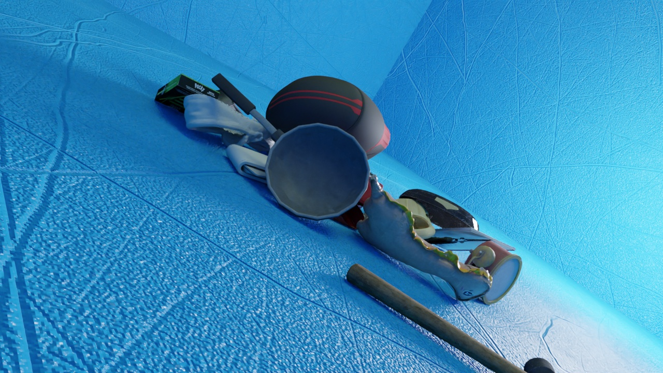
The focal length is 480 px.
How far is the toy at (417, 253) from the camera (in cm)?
83.5
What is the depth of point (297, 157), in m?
0.822
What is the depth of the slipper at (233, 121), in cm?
97.1
